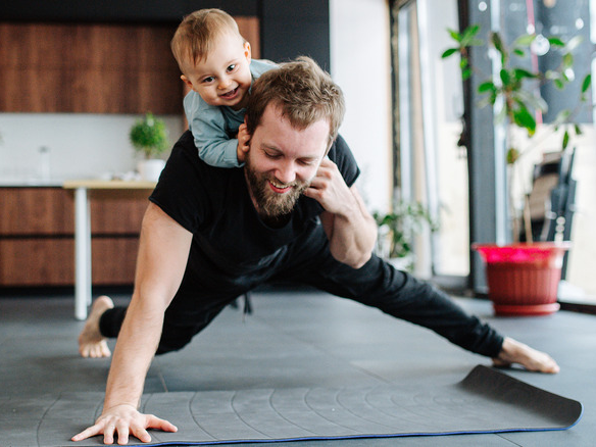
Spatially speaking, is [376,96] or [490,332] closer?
[490,332]

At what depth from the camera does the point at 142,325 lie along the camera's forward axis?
1.50m

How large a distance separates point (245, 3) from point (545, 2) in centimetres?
281

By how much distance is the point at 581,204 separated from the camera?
455 centimetres

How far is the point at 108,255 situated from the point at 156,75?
6.11 ft

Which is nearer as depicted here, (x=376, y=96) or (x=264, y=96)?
(x=264, y=96)

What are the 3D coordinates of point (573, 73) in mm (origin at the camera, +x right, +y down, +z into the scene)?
(1774, -966, 4477)

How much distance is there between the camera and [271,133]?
1.46m

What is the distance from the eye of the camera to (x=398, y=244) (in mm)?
6020

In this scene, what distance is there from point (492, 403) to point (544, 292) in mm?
2470

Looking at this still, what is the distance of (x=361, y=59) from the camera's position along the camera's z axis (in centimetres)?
695

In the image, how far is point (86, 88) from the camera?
6542 mm

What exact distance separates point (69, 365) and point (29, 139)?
493cm

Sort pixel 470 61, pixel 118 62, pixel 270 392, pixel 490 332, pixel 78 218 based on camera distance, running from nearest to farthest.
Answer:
pixel 270 392 < pixel 490 332 < pixel 78 218 < pixel 470 61 < pixel 118 62

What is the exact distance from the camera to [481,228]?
17.5 ft

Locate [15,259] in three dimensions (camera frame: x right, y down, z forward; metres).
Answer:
(-2.56, 0.33, 6.03)

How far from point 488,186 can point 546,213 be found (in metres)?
0.99

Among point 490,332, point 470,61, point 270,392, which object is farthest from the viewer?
point 470,61

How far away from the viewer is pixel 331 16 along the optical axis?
22.1ft

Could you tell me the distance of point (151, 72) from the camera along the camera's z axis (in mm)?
6635

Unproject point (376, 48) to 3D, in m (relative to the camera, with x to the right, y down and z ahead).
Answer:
(0.80, -1.79, 7.00)

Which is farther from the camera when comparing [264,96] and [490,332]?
[490,332]

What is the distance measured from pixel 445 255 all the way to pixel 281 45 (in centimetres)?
249
